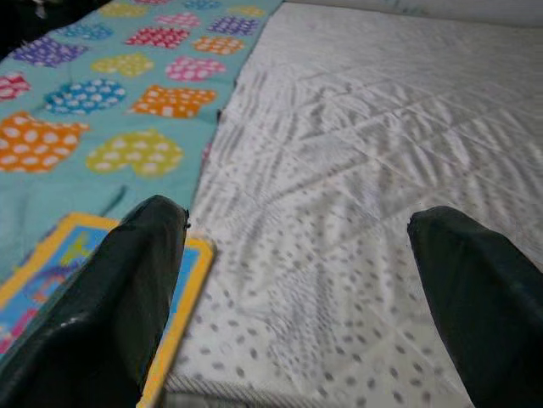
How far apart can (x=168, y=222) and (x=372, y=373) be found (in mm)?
251

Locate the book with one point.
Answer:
(38, 285)

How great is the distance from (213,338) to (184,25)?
0.884 metres

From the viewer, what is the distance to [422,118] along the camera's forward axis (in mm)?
614

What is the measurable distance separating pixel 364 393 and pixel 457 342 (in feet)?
0.710

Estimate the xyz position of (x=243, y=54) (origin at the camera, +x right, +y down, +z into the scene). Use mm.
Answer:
(-65, -337, 803)

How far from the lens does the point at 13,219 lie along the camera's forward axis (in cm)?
35.8

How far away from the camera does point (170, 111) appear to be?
0.565 metres

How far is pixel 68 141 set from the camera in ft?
1.614

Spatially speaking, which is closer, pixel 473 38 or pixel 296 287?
pixel 296 287

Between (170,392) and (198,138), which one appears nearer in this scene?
(170,392)

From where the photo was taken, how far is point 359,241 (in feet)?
1.240

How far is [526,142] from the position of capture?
0.573m

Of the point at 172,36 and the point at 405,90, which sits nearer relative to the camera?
the point at 405,90

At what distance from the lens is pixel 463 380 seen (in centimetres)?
7.7

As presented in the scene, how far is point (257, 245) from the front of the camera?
368 mm

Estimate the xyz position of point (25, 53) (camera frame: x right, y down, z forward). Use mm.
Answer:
(-510, -306, 723)

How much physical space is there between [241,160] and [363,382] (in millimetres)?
314
